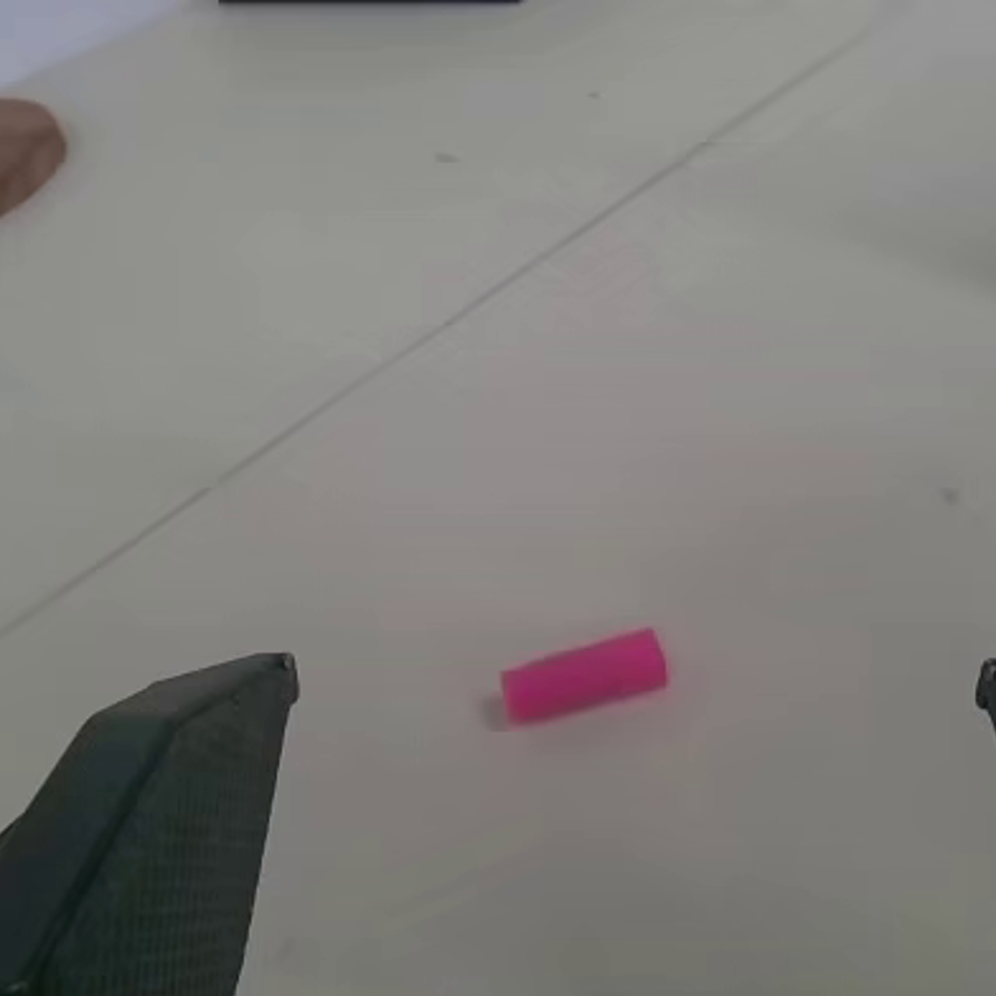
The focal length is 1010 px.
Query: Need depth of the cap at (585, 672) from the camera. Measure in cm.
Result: 18.9cm
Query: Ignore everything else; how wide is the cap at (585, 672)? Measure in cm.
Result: 1.2cm
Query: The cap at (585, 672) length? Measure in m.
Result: 0.031m
